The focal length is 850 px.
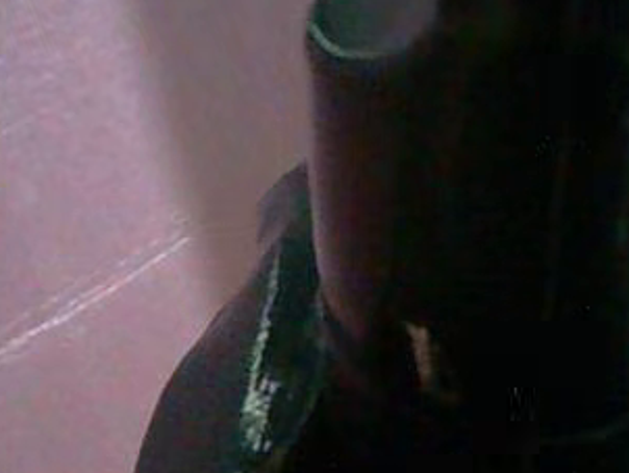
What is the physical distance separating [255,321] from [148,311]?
11.32 inches

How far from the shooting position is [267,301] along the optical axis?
0.216ft

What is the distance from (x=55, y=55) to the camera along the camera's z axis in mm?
280

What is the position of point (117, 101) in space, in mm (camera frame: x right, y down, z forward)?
(-69, -47, 303)

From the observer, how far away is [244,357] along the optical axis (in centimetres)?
6.2

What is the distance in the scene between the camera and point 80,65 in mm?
288

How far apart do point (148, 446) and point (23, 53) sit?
0.236 m

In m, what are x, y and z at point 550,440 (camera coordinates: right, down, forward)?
(0.015, 0.013, 0.055)

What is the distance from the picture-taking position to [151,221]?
0.332 meters

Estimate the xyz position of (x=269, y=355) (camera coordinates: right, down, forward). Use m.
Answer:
(-0.003, 0.008, 0.062)

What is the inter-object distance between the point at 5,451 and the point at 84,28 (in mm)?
150

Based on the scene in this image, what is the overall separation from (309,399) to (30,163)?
9.69 inches

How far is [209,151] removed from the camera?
34.3 centimetres

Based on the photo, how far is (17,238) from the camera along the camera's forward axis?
29.2 cm

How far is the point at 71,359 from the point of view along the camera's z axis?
325mm

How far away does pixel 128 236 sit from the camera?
0.327m
